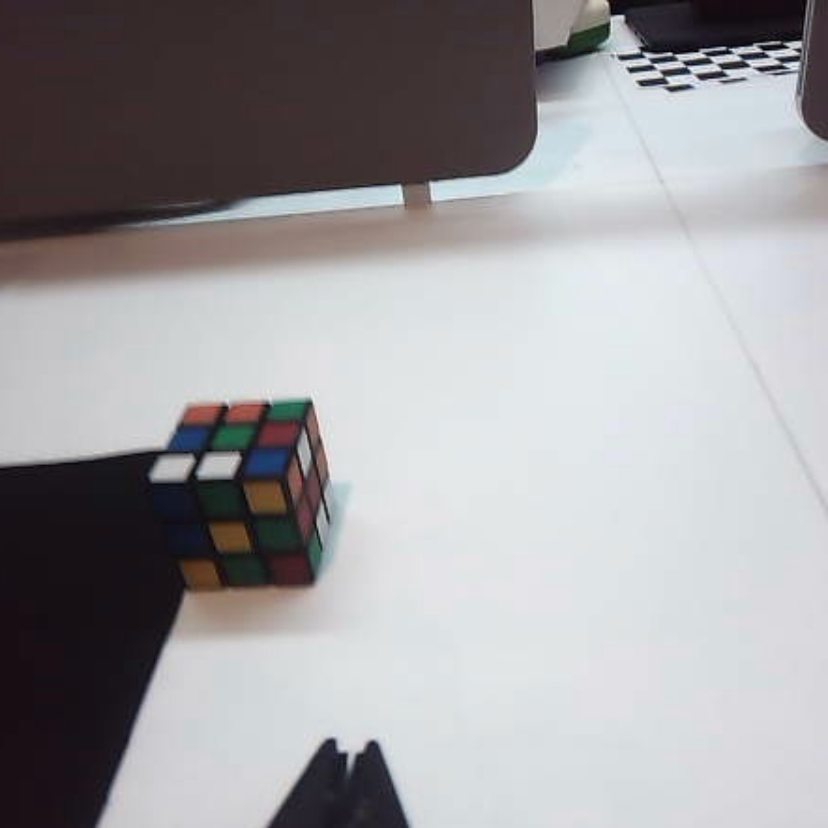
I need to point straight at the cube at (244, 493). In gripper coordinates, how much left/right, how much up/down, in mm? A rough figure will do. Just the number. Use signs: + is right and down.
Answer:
(-69, 107)
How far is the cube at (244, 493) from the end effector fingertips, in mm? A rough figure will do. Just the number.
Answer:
245
